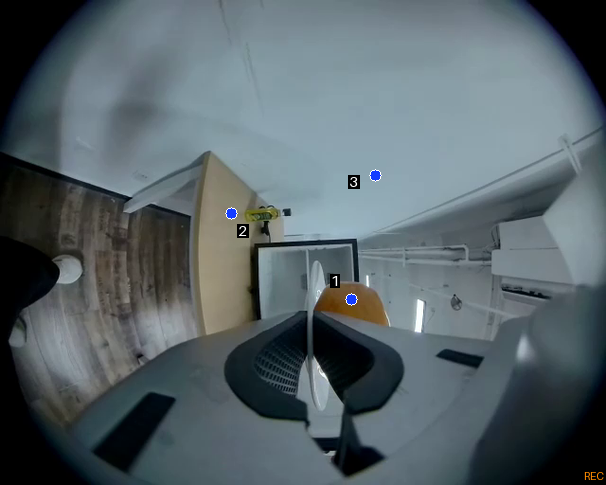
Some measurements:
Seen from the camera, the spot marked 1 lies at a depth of 108 mm.
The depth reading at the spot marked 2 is 499 mm.
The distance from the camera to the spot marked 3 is 569 mm.
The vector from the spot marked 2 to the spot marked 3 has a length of 627 mm.
